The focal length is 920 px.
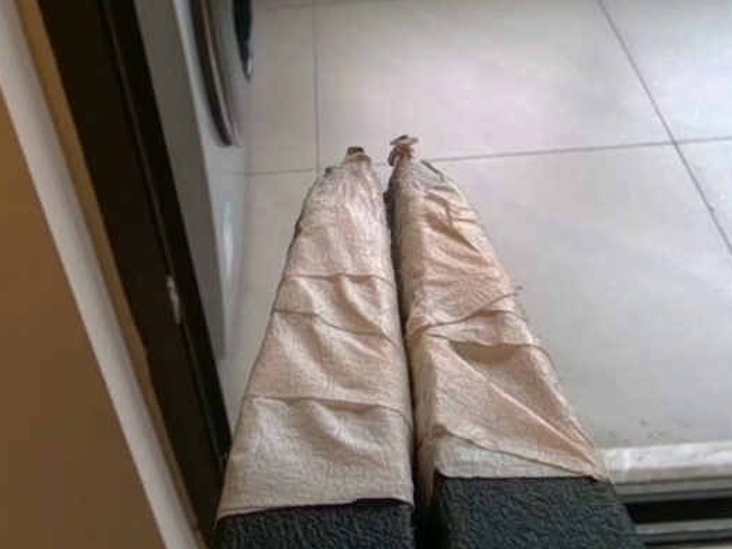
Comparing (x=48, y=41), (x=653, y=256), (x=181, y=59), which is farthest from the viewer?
(x=653, y=256)

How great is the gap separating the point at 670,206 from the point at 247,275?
0.60 metres

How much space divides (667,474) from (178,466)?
54.0 centimetres

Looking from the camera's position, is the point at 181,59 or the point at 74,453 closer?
the point at 74,453

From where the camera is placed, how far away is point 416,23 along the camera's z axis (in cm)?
165.8

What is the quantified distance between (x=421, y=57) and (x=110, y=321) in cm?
110.4

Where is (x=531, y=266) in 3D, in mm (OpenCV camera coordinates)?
(220, -10, 1249)

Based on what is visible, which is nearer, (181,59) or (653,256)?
(181,59)

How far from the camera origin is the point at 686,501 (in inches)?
37.78

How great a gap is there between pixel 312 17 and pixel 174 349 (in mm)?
1156

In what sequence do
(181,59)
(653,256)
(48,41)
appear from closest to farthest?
(48,41) < (181,59) < (653,256)

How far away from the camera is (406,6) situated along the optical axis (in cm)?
170.5

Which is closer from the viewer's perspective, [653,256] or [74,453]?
[74,453]

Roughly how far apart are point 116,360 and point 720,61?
1.26 m

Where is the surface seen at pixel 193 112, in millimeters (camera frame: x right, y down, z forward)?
(-163, -154, 866)

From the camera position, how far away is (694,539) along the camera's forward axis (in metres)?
0.96

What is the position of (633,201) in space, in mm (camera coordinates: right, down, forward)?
(378, -103, 1322)

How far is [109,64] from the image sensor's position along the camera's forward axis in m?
0.50

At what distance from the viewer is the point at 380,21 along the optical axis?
167.3 cm

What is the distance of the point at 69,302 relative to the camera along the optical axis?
51.3 cm

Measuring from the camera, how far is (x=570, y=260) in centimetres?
125.0

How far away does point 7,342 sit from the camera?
528 mm

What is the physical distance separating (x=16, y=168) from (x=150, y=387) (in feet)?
0.88
